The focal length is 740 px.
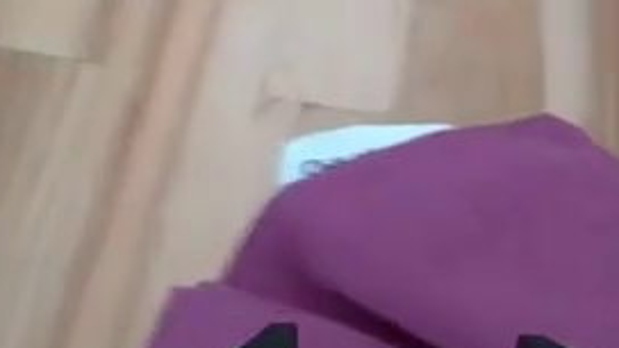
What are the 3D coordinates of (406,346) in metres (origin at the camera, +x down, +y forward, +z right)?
(0.043, 0.180, 0.024)

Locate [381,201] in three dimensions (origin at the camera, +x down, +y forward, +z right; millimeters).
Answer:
(7, 191, 19)

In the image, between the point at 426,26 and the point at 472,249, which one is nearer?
the point at 472,249

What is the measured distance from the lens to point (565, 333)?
18.2cm

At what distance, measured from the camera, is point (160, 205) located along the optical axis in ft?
0.632

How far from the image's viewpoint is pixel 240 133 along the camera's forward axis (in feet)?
0.677

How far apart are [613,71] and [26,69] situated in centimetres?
17.7

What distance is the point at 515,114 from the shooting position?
0.221 meters

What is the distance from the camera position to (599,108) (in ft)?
0.741

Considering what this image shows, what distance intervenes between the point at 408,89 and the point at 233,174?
0.196 feet

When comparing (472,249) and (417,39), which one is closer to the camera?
(472,249)

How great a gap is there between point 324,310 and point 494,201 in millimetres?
54

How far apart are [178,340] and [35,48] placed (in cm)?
9.5

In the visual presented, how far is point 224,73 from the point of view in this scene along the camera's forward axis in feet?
0.706

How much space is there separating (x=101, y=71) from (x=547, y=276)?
5.29 inches

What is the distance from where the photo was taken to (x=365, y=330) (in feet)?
0.596

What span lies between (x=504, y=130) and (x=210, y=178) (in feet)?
0.277

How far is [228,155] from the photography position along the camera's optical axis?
20.2 centimetres

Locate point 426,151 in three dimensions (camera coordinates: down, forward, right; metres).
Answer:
(-0.006, 0.201, 0.032)

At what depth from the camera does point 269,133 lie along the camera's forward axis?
20.7 cm
